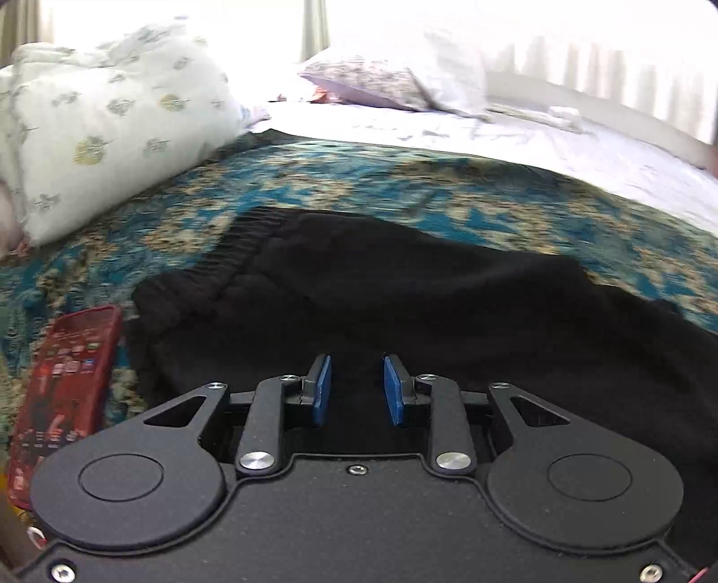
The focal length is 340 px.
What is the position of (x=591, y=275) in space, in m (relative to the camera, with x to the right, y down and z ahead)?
(0.207, -0.006, 0.244)

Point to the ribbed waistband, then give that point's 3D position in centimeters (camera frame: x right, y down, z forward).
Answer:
[234, 251], at (-8.2, -2.0, 21.3)

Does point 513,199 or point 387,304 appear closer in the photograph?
point 387,304

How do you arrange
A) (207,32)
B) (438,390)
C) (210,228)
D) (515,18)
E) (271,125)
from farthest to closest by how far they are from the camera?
(515,18)
(271,125)
(207,32)
(210,228)
(438,390)

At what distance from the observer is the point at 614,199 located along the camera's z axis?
1.240 ft

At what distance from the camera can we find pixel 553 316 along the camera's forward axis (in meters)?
0.17

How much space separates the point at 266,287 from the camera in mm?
191

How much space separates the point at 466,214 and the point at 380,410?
24.4 centimetres

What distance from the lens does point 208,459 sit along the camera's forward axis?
2.22 inches

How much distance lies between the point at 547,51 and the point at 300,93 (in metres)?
1.12

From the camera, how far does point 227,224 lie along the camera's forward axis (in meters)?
0.32

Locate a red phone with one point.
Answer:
(67, 386)

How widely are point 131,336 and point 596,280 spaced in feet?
1.16

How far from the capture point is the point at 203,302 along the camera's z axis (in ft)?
0.60

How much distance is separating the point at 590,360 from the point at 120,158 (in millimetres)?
514

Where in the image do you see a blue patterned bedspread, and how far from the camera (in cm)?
[404, 189], 37.4 cm

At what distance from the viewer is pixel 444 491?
5.1 cm

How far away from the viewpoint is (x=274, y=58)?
1263 mm

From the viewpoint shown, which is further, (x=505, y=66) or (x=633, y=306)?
(x=505, y=66)

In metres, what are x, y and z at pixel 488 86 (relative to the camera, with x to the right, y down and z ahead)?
(0.605, -0.902, 1.268)
